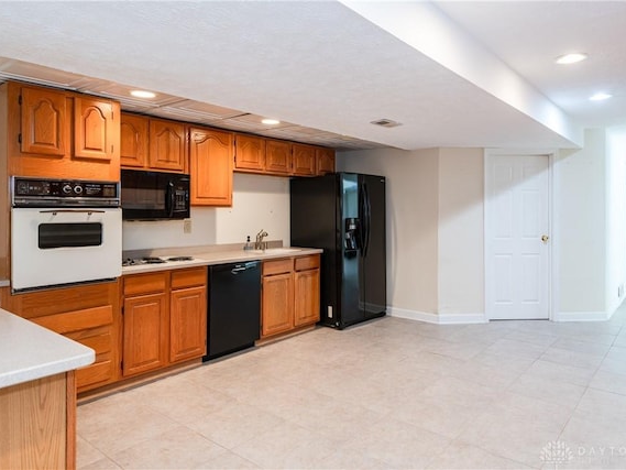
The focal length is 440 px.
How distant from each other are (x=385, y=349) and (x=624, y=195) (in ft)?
17.6

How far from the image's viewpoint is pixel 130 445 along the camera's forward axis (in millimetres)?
2505

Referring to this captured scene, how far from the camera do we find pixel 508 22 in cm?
232

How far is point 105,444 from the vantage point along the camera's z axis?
2.51m

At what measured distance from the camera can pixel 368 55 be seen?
6.93 feet

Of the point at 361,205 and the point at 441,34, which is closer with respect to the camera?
the point at 441,34

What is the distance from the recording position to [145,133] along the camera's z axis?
3626 millimetres

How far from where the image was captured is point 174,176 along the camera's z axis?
3.86 meters

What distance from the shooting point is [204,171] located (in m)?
4.09

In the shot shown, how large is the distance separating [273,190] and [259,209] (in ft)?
1.10

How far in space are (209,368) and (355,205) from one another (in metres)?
2.43

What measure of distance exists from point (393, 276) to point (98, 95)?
155 inches

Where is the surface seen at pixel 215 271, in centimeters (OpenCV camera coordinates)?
(-85, 32, 387)

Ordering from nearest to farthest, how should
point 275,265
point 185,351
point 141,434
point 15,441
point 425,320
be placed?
1. point 15,441
2. point 141,434
3. point 185,351
4. point 275,265
5. point 425,320

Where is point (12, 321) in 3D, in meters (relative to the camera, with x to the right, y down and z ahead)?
(-1.10, 0.32, 1.62)

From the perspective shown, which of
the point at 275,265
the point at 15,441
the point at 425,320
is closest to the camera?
the point at 15,441

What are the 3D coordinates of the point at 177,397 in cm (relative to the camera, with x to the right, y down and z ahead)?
(-96, 116, 315)

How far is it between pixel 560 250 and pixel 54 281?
524 centimetres

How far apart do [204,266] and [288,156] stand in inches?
71.2

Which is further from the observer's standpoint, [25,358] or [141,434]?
[141,434]

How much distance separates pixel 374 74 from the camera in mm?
2397

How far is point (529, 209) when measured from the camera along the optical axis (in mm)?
5380
